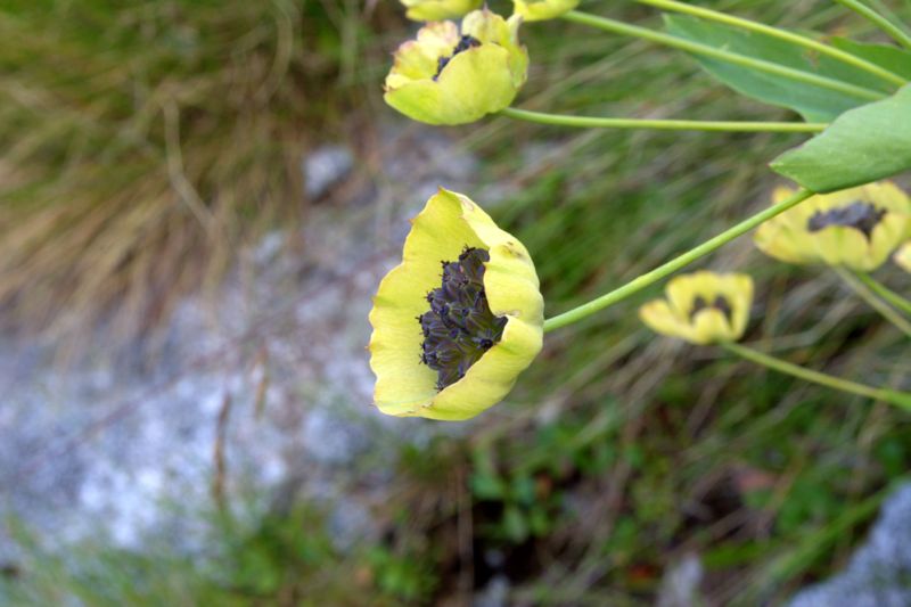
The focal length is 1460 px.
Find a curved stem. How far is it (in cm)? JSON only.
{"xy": [722, 54], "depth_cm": 10.7}
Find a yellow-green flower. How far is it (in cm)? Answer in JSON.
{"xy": [453, 314], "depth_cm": 10.1}
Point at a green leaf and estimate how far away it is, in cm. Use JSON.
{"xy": [776, 83], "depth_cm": 11.3}
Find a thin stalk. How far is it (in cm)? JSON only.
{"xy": [662, 123], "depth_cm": 10.3}
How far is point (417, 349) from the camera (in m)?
0.104
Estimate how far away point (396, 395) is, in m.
0.102
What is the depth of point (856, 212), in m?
0.122
